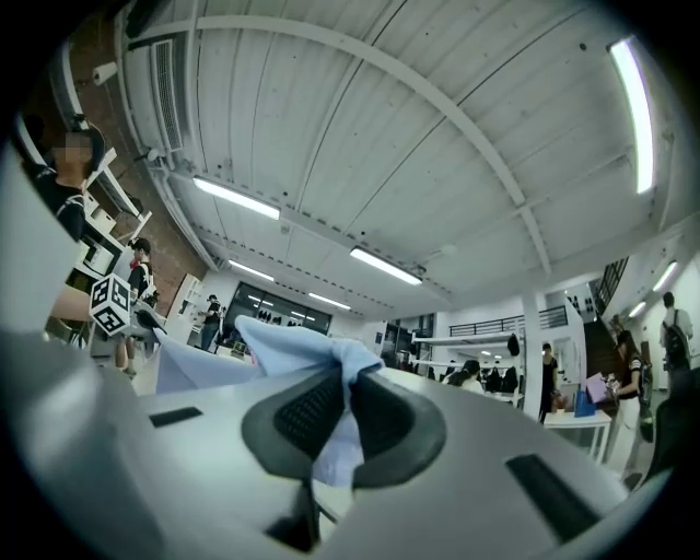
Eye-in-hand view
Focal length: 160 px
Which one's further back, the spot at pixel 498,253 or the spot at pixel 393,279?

the spot at pixel 393,279

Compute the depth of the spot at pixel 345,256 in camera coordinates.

9.6 ft

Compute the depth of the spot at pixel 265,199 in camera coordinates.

6.5 ft

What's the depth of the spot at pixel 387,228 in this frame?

6.8 ft

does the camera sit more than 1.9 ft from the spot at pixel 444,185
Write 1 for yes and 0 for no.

1

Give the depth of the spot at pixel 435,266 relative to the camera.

8.4 ft

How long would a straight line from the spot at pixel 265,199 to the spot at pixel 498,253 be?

11.0 ft

